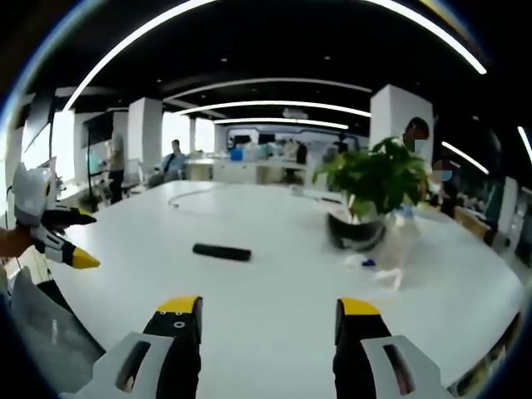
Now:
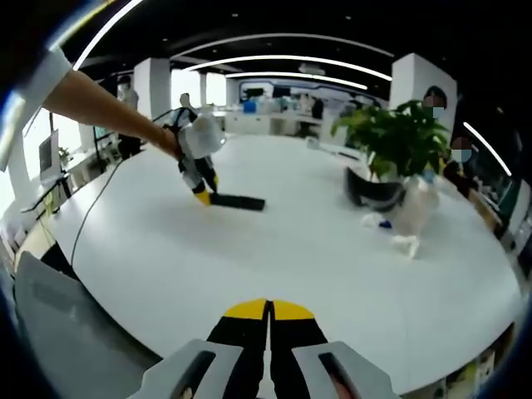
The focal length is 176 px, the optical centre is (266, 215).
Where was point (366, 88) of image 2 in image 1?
[347, 127]
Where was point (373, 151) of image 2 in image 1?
[352, 194]
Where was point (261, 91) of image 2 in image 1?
[247, 138]
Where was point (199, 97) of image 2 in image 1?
[188, 143]
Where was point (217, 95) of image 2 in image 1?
[206, 142]
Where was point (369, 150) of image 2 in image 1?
[348, 193]
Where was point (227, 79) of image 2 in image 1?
[215, 125]
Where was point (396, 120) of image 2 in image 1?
[372, 161]
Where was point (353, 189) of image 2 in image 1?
[335, 233]
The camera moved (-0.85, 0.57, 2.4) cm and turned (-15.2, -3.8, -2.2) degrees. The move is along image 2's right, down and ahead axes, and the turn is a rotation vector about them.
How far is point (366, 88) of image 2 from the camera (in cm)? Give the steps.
In image 1: (347, 127)
Lens distortion: too large to triangulate
Estimated depth ≈ 318.2 cm
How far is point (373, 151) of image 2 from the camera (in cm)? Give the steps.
In image 1: (352, 194)
Lens distortion: too large to triangulate
Estimated depth ≈ 39.0 cm
